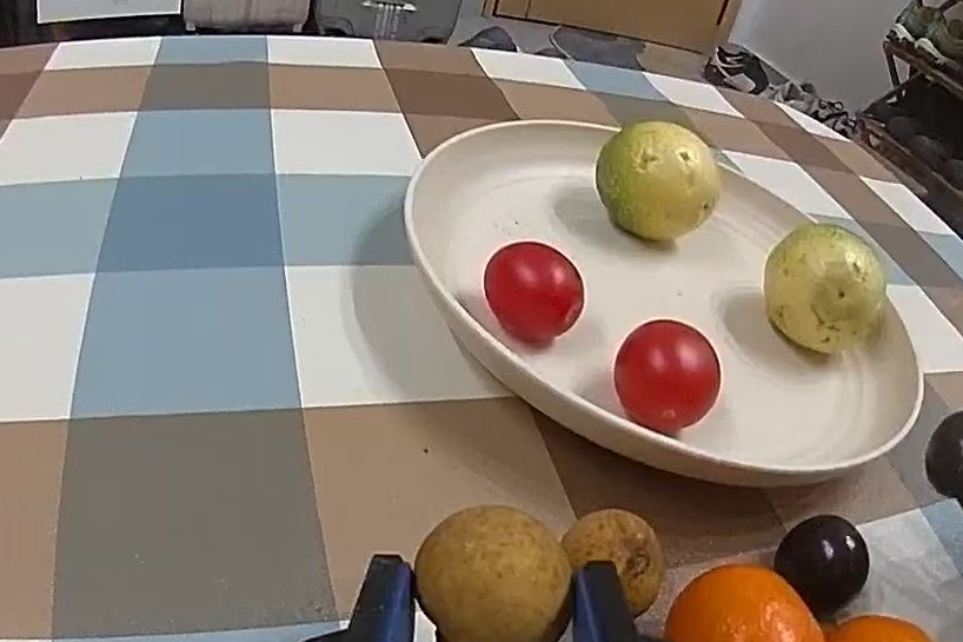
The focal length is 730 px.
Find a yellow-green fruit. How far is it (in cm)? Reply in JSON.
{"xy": [659, 177], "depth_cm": 28.9}
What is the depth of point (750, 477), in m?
0.200
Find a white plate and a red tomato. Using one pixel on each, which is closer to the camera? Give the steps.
White plate: at (796, 416), depth ≈ 25.7 cm
Red tomato: at (665, 374), depth ≈ 21.8 cm
Compare the depths: 21.8 < 25.7
Closer to the camera: red tomato
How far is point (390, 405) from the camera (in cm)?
22.2
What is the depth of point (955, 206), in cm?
151.1
